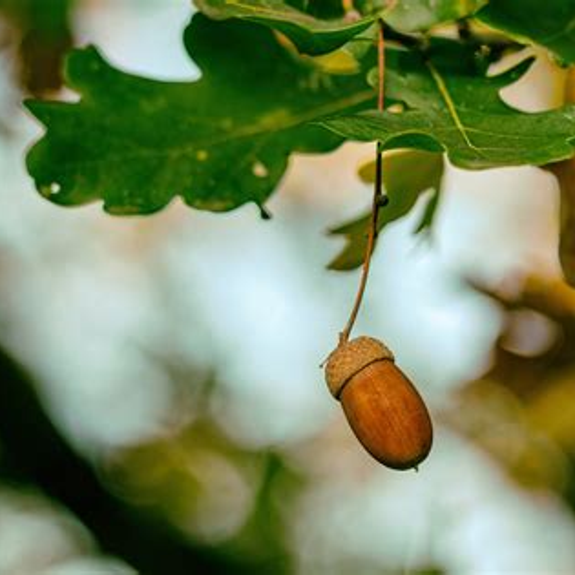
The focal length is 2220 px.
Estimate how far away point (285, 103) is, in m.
0.533
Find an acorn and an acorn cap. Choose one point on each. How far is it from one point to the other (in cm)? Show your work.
Acorn: at (380, 402), depth ≈ 46.7 cm
Acorn cap: at (353, 360), depth ≈ 48.6 cm
Difference in the image plane ≈ 1.0 cm
Depth difference = 48.6 - 46.7 = 1.9 cm
Total distance = sqrt(difference in the image plane^2 + depth difference^2) = sqrt(1.0^2 + 1.9^2) = 2.1 cm
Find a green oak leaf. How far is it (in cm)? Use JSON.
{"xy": [188, 125], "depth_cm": 52.9}
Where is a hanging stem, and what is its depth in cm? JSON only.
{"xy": [378, 188], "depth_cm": 46.4}
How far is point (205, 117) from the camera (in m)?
0.530
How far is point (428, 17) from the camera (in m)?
0.468
